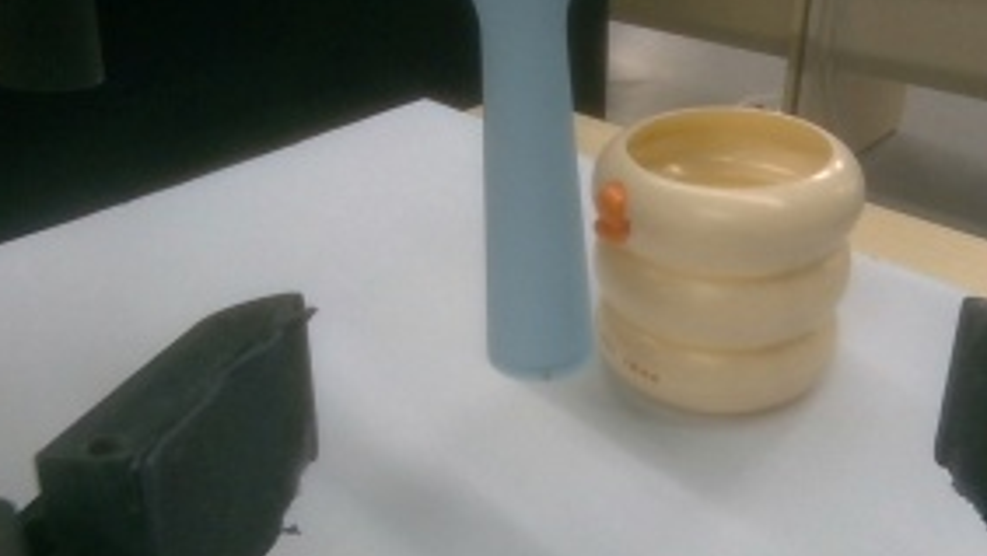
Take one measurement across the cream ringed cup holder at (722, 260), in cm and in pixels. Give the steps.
Physical size ≈ 12.8 cm
Edges: (728, 106), (728, 414)
Size in the image = 414 - 106 = 308 px
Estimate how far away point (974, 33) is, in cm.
144.1
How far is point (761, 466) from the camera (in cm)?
28.4
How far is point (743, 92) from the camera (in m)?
2.335
